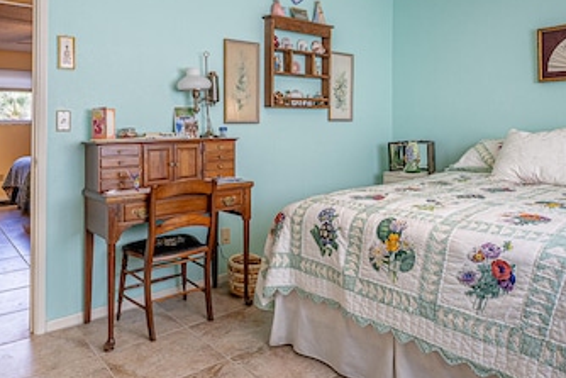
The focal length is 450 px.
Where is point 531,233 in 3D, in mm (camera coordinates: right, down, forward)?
(886, 148, 1571)

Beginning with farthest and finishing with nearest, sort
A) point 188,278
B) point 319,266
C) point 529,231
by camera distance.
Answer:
point 188,278, point 319,266, point 529,231

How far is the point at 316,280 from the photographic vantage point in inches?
85.6

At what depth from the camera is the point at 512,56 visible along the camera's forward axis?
3347 millimetres

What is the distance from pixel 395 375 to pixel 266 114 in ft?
7.01

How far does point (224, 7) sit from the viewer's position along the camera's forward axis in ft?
10.2

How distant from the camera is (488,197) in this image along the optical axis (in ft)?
7.32

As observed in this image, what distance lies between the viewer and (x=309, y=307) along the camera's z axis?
229cm

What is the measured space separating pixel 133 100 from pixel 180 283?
1267mm

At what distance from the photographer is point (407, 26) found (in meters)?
4.08

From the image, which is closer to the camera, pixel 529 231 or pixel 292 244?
pixel 529 231

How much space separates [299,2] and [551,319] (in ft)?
9.64

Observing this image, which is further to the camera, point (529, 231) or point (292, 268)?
point (292, 268)

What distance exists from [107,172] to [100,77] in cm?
60

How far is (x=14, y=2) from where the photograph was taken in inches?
136

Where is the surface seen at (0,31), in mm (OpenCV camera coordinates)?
(-3570, -2041, 5688)

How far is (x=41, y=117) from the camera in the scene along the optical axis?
8.38ft

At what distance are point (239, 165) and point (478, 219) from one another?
1966 millimetres

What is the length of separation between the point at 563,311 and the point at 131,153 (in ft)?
7.28

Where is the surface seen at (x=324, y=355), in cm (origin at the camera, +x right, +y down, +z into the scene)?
(21, 76, 225)

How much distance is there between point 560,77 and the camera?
10.1 ft

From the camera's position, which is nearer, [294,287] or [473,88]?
[294,287]

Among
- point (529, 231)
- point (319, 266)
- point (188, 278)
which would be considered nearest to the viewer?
point (529, 231)
